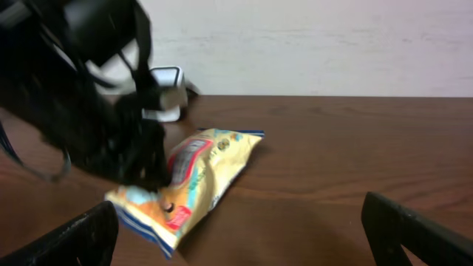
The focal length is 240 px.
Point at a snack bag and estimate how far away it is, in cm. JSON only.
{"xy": [161, 213], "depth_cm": 25.1}
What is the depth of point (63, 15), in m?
0.166
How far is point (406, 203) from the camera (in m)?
0.292
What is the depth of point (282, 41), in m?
0.518
